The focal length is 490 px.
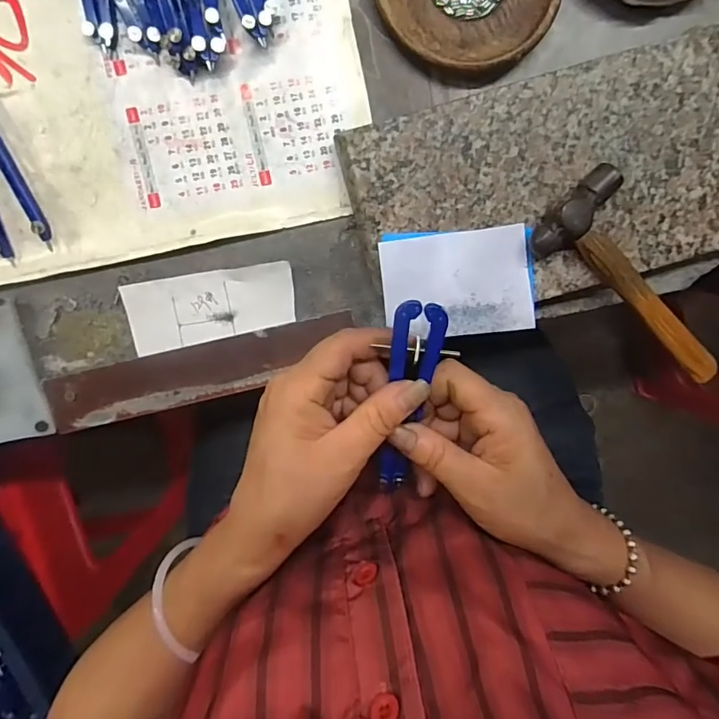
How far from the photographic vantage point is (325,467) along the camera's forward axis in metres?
0.249

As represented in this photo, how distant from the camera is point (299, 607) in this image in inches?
10.48

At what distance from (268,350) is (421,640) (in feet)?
0.597

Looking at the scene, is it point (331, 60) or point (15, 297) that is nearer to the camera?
point (331, 60)

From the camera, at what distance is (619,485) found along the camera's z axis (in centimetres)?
116.0

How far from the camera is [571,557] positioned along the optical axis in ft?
0.915

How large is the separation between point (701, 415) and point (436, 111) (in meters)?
0.956

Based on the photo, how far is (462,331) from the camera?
1.008 ft

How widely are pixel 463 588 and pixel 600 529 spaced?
9.9 cm

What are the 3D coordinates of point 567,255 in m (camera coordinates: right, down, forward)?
(0.130, -0.066, 0.295)

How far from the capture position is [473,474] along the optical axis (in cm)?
27.0

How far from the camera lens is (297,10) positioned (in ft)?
0.904

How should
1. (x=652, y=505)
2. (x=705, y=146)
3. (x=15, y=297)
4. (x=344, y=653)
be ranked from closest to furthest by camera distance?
(x=344, y=653) < (x=705, y=146) < (x=15, y=297) < (x=652, y=505)

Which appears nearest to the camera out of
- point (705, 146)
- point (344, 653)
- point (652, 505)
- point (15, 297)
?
point (344, 653)

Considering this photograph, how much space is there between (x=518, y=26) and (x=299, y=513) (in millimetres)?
305

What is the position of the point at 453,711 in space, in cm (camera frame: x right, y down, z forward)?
(3.9, 14.0, 22.2)

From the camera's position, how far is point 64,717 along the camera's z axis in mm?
322

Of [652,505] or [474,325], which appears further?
[652,505]

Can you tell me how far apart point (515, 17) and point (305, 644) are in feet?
1.180

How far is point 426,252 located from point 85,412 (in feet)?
0.806

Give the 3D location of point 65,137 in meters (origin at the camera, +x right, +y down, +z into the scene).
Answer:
(-0.182, -0.139, 0.296)

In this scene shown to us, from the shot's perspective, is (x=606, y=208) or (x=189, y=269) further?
(x=189, y=269)

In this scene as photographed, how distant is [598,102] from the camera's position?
0.888ft
